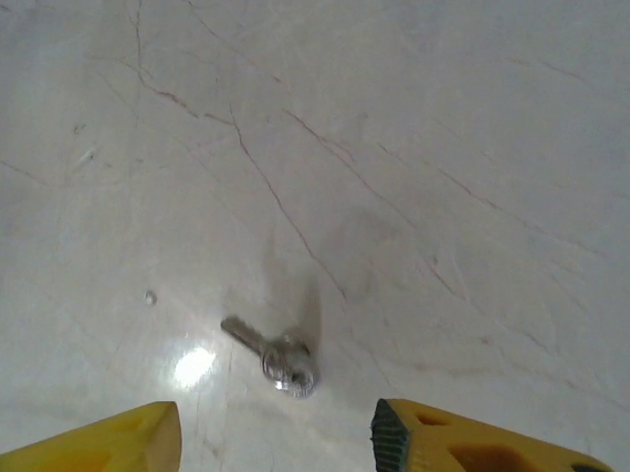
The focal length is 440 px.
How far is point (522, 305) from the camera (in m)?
0.111
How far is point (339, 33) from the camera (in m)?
0.117
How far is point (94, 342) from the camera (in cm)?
15.0
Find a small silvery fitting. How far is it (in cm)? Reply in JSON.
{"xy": [284, 356], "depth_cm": 12.9}
